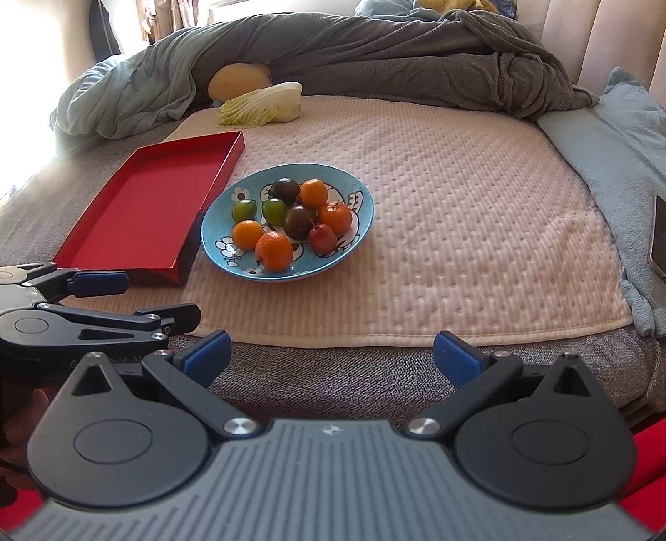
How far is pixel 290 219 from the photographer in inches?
13.35

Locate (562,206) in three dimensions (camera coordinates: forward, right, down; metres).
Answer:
(0.363, 0.341, -0.081)

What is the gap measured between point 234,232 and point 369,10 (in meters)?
0.970

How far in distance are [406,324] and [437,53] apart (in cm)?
68.0

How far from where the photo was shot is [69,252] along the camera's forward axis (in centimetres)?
35.5

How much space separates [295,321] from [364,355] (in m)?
0.075

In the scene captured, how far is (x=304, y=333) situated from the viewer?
288 millimetres

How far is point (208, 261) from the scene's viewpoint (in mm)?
347

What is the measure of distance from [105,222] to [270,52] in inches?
23.76

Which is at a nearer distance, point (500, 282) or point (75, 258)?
point (500, 282)

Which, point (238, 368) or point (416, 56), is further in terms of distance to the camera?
point (416, 56)

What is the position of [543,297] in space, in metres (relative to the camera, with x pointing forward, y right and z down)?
(0.276, 0.227, 0.039)

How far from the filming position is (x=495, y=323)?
0.270 metres

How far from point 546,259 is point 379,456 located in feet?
1.150

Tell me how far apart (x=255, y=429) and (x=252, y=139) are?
58.3cm

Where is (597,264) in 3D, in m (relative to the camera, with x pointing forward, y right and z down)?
(0.288, 0.337, 0.005)

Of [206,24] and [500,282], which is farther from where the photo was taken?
[206,24]

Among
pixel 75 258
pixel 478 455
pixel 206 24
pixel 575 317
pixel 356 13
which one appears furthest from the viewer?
pixel 206 24

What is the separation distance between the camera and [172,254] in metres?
0.357

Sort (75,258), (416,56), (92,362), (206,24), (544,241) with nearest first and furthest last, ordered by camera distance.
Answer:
(92,362), (544,241), (75,258), (416,56), (206,24)

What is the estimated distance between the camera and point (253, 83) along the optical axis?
2.301 feet

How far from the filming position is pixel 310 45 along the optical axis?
660 mm

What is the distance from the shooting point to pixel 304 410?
0.780 ft
